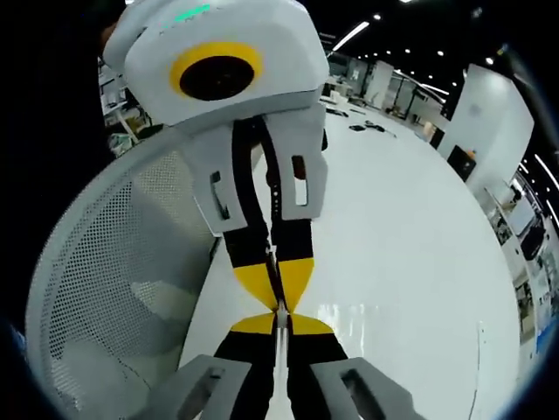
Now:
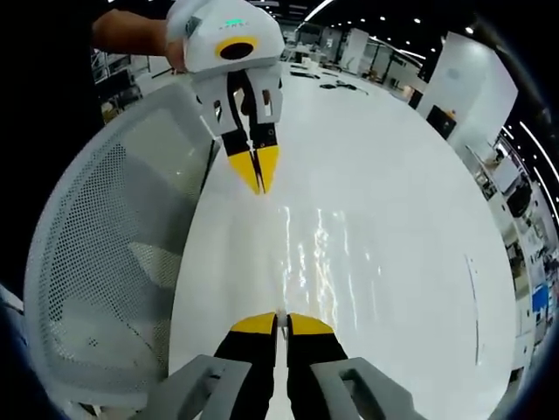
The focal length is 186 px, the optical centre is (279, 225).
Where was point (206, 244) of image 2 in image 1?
[211, 324]
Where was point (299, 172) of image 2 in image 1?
[322, 244]
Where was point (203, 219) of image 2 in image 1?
[210, 294]
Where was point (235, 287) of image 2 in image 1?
hidden
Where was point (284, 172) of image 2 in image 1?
hidden
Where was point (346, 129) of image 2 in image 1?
[374, 184]
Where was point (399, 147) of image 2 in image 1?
[426, 203]
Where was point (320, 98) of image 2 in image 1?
[348, 140]
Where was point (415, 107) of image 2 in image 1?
[436, 146]
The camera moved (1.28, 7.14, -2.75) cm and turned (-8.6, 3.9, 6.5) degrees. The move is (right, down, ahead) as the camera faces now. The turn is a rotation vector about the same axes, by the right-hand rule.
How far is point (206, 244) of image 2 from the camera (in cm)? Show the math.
Match in image 1: (211, 324)
Lens distortion: too large to triangulate
Depth ≈ 22.0 cm
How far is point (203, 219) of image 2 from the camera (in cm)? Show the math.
Match in image 1: (210, 294)
Lens distortion: too large to triangulate
Depth ≈ 23.8 cm
